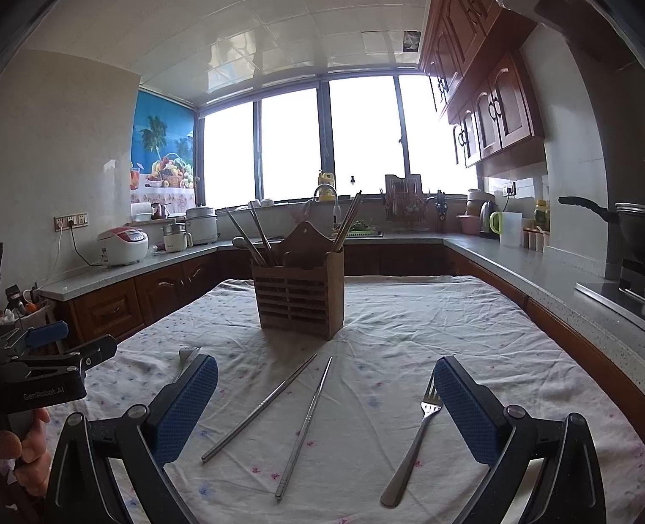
Query: What depth would a depth sensor at the camera report for the slatted wooden utensil holder located at (300, 301) (inches)? Answer in a sentence.
Result: It's 16 in away.
Query: what depth is the spot at (139, 162) at
(in inches) Tell me briefly.
Result: Estimated at 63 in.
Query: Estimate the distance from the camera to the metal chopsticks located at (261, 406). (in inches) Tell me briefly.
Result: Approximately 10 in.
Query: Depth reading at the spot at (337, 282) (inches)? Tell me briefly.
Result: Somewhere near 16 in.
Query: Camera-to-spot at (208, 452) range (inches)? Answer in a sentence.
Result: The spot at (208, 452) sits about 7 in away.
Query: farther from camera: the spot at (323, 133) than the spot at (308, 330)?
Result: yep
